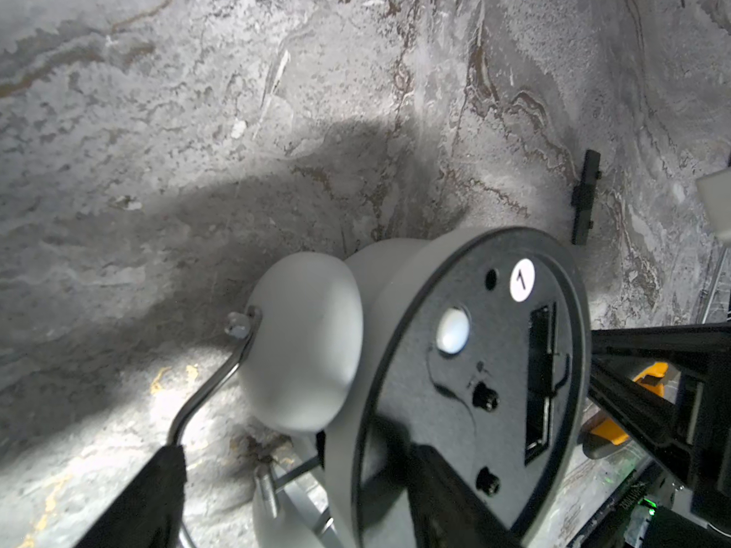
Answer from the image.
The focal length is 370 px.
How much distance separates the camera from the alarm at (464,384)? About 118 mm.
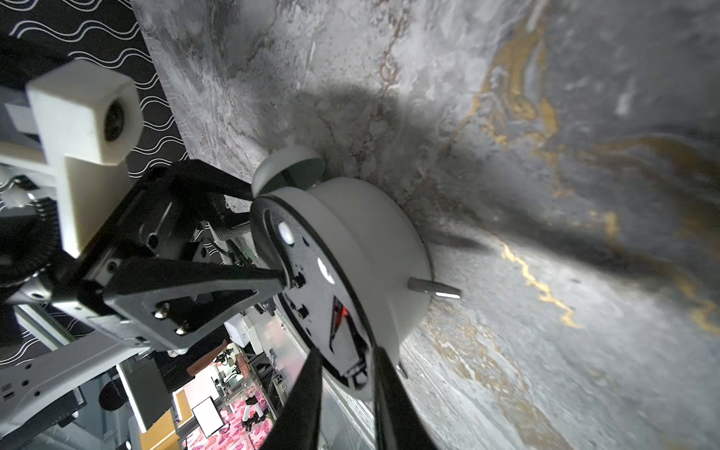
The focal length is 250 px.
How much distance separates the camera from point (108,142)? About 109 mm.
